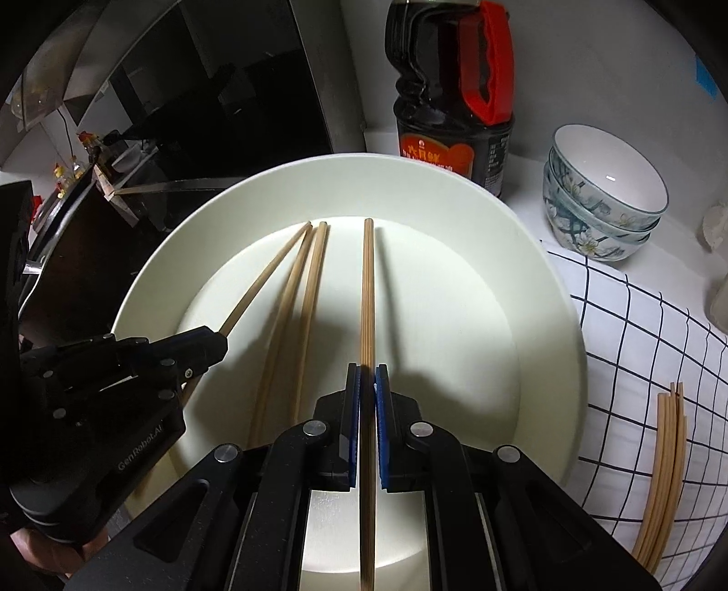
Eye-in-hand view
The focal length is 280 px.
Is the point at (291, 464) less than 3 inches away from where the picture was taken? Yes.
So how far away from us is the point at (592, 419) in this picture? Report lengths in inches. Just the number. 5.5
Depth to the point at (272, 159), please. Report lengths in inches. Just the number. 11.3
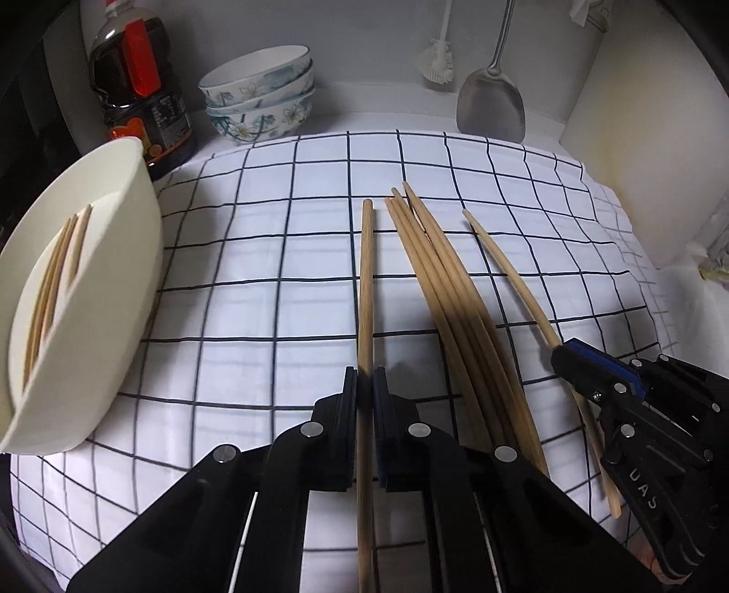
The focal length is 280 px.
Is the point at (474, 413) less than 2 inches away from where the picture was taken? No.
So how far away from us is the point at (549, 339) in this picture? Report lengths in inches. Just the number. 5.6
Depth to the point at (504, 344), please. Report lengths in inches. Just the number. 6.1
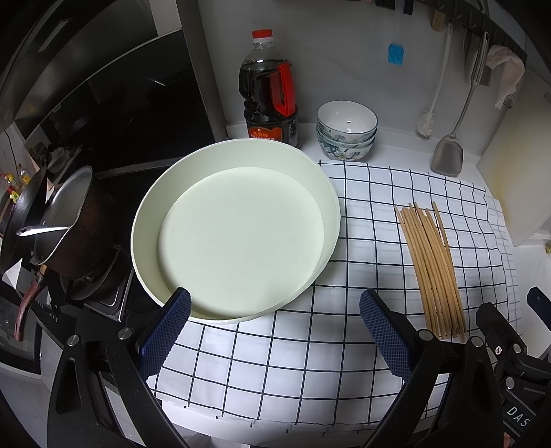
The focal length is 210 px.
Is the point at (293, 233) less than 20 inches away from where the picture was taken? Yes.
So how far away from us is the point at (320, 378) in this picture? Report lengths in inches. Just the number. 8.3
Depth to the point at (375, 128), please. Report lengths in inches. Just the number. 12.7
